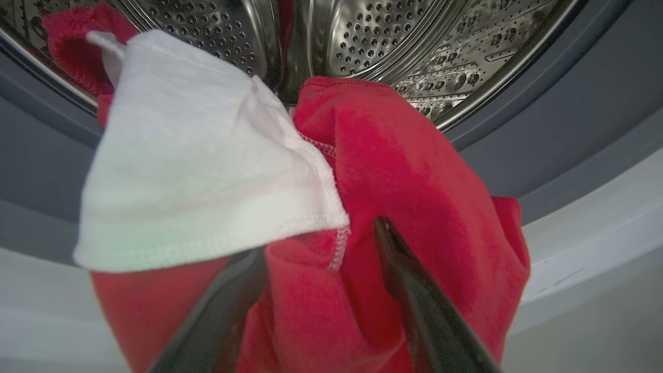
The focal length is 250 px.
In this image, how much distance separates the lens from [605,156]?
0.094m

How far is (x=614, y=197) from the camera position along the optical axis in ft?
0.337

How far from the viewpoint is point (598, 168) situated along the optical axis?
96mm
